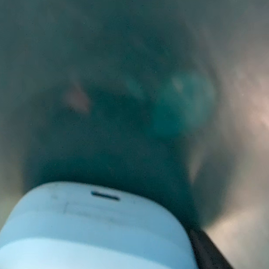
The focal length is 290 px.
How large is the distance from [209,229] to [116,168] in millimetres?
35

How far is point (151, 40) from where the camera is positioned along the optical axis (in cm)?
7.2

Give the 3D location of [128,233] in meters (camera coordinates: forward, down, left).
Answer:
(0.078, 0.022, 0.002)

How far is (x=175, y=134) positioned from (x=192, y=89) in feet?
0.043

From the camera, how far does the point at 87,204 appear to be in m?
0.081

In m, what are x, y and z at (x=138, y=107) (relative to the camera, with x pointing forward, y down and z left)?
(0.082, -0.007, -0.001)

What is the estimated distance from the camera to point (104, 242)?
0.075 metres

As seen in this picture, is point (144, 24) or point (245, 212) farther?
point (245, 212)

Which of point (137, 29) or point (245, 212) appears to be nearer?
point (137, 29)

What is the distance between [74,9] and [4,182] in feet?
0.197

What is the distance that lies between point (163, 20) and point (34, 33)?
3.3 cm

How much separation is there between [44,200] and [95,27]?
45 millimetres

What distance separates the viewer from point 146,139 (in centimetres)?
8.6

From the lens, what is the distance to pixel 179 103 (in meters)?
0.081

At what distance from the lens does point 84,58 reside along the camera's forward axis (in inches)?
2.94

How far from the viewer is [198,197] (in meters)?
0.096

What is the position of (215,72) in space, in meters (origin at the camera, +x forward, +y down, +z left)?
(0.076, -0.015, -0.019)

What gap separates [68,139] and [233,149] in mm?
46

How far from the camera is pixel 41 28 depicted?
0.233 feet

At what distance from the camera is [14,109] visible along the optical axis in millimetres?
83

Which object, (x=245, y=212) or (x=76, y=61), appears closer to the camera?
(x=76, y=61)
